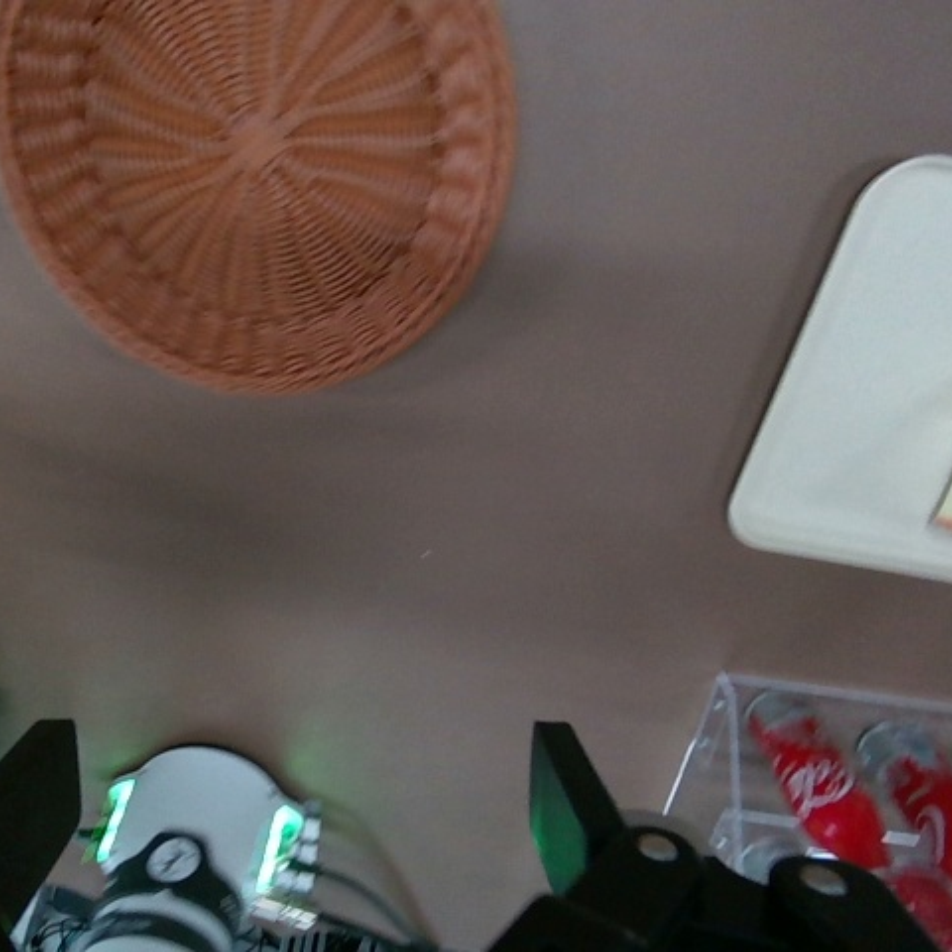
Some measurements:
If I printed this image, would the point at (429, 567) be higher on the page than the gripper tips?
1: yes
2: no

1: yes

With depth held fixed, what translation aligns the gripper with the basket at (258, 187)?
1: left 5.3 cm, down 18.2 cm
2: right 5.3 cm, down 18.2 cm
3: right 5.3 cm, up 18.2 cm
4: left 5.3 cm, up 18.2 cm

4: left 5.3 cm, up 18.2 cm

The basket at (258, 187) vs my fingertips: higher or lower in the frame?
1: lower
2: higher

2: higher

